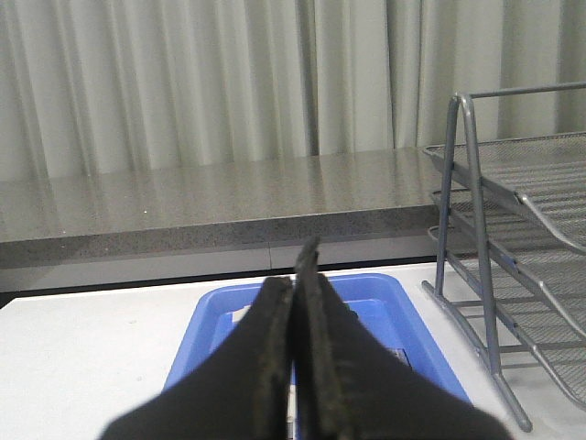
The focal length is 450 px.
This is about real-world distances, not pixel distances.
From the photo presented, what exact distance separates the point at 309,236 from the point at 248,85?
23.21 inches

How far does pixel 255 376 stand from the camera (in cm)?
7.1

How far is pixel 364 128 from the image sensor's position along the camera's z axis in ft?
3.921

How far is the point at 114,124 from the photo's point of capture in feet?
3.947

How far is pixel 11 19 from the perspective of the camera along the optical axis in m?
1.131

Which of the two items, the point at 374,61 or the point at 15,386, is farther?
the point at 374,61

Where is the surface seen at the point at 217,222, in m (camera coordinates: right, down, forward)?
(-0.118, 0.035, 0.694)

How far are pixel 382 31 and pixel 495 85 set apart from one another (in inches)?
12.76

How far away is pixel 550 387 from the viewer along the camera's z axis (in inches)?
16.43

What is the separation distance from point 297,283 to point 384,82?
112.2 centimetres

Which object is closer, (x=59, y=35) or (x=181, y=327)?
(x=181, y=327)

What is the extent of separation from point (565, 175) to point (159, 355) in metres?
0.524

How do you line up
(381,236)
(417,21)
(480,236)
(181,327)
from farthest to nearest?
(417,21)
(381,236)
(181,327)
(480,236)

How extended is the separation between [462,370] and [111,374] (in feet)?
1.218

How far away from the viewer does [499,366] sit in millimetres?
416

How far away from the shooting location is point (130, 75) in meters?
1.171

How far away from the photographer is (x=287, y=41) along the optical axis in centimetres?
114.4

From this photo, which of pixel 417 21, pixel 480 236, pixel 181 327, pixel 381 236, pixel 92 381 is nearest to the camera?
pixel 480 236

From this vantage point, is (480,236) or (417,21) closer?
(480,236)

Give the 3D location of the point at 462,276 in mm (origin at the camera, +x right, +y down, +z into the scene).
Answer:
(187, 85, 498)

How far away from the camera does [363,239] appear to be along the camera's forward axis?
0.702 meters

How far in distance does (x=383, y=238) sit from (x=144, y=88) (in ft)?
2.538

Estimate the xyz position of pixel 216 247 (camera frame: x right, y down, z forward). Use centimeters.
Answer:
(-12.0, 7.4, 69.9)
